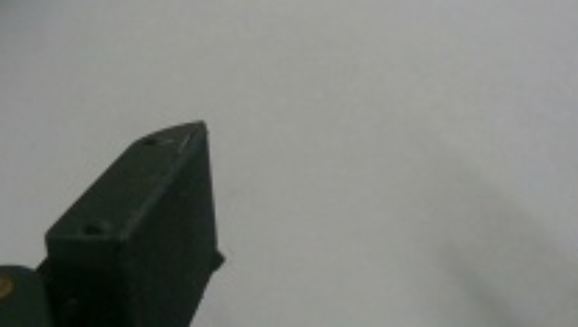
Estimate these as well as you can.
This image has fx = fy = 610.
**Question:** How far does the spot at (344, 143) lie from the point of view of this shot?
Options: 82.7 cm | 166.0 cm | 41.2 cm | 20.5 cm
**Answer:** 20.5 cm

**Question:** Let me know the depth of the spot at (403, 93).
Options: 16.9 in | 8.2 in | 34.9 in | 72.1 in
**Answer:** 8.2 in

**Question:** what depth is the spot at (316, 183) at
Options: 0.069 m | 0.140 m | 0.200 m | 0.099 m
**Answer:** 0.200 m

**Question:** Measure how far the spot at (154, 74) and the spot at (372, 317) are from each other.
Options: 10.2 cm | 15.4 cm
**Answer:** 15.4 cm

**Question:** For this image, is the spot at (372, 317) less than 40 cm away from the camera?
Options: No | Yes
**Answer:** Yes

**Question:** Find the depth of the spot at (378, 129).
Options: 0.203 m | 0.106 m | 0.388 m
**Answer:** 0.203 m

